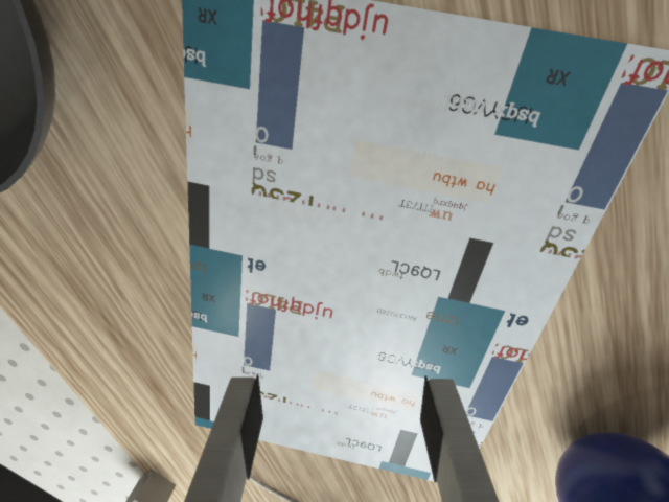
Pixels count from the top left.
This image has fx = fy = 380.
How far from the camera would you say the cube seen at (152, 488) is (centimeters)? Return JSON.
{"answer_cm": 33.0}

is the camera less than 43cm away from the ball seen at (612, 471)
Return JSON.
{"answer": true}

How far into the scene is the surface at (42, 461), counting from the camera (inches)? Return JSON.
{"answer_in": 14.3}

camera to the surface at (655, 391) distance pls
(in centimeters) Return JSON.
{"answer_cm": 22.5}

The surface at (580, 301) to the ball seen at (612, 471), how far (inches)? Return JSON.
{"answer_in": 3.6}

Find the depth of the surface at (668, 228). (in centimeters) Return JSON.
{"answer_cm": 18.1}

